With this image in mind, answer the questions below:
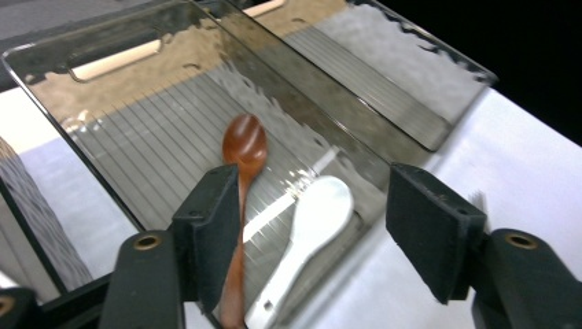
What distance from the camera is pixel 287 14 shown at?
39.7 centimetres

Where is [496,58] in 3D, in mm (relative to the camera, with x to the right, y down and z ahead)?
(465, -242, 669)

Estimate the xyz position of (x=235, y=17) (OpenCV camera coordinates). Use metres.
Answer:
(-0.056, -0.149, 0.298)

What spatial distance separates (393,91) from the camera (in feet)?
1.243

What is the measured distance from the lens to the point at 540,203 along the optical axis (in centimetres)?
32.6

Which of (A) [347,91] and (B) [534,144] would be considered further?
(B) [534,144]

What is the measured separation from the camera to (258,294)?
0.694ft

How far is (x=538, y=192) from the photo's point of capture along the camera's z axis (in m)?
0.334

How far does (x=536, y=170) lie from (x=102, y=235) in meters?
0.455

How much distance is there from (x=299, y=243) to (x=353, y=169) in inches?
4.02

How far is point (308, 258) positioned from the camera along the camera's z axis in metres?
0.235

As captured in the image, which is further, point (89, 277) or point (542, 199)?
point (542, 199)

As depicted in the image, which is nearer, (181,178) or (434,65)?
(181,178)

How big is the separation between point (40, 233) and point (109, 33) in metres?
0.171

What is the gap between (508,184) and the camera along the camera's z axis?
33.2 cm

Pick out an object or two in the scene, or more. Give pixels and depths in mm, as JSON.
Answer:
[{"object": "smoky plastic bin", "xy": [124, 137], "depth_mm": 270}]

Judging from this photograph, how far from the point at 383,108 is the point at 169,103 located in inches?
9.49

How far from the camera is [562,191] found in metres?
0.341
